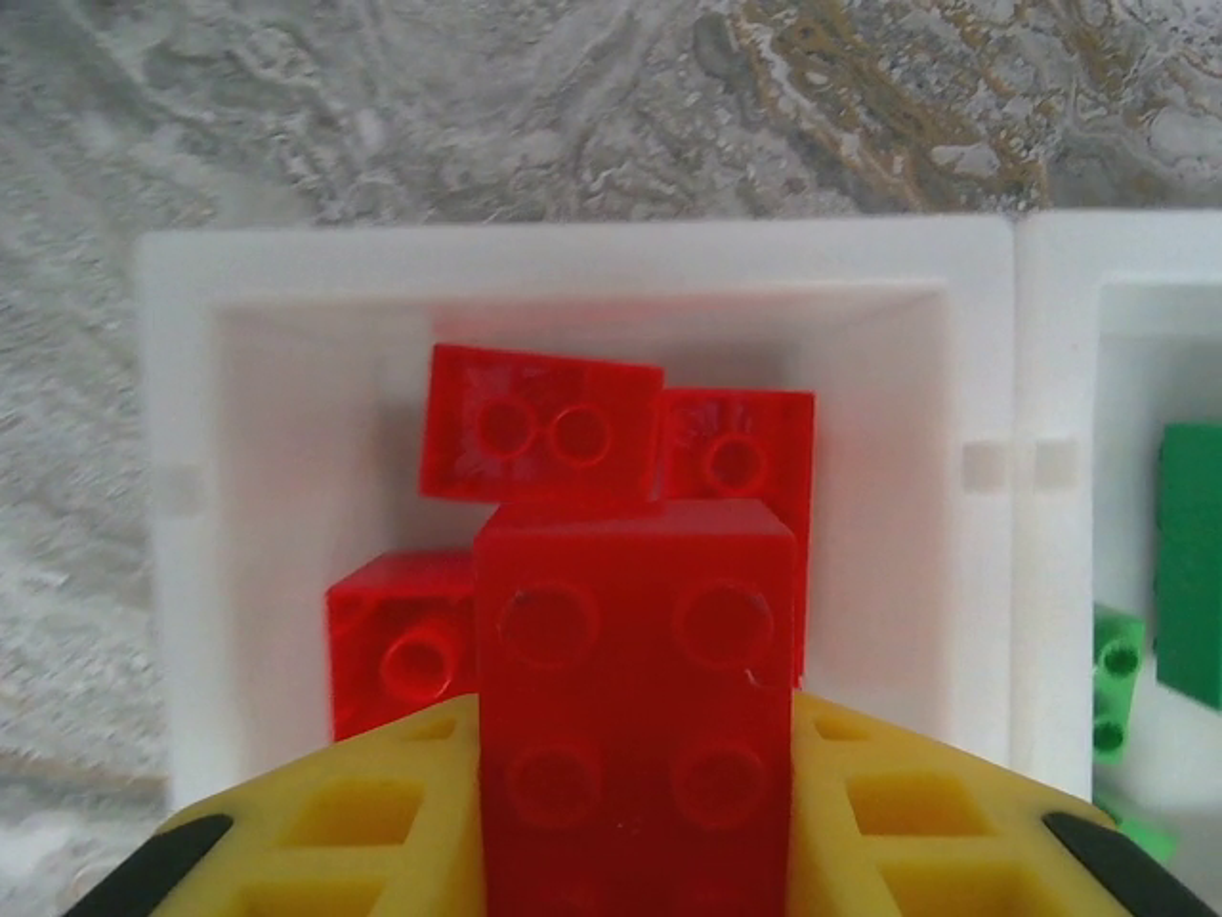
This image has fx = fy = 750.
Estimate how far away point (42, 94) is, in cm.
17.2
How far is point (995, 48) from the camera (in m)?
0.178
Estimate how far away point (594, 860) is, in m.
0.073
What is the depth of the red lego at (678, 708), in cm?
7.1
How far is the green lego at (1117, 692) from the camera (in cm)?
15.3
